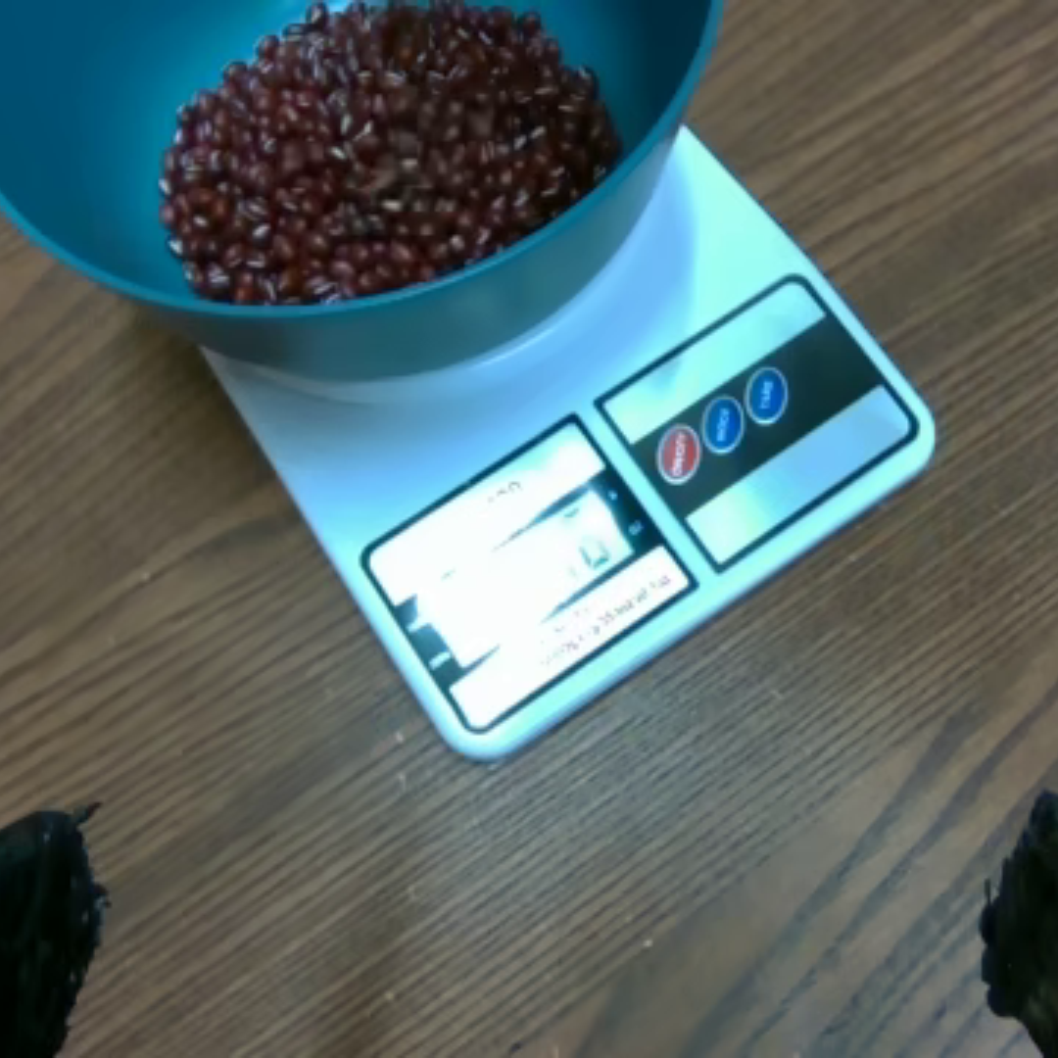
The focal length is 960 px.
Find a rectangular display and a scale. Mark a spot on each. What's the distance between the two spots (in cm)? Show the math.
Rectangular display: pixel (530, 568), depth ~ 24.4 cm
Scale: pixel (553, 495), depth ~ 24.9 cm
Offset across the image ~ 2.0 cm
Depth offset = 24.9 - 24.4 = 0.5 cm
Straight-line distance = sqrt(offset across the image**2 + depth offset**2) = sqrt(2.0**2 + 0.5**2) = 2.1 cm
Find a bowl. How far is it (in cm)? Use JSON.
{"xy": [72, 74], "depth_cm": 23.4}
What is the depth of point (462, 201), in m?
0.235
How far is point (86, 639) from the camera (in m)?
0.264
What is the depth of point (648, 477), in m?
0.249
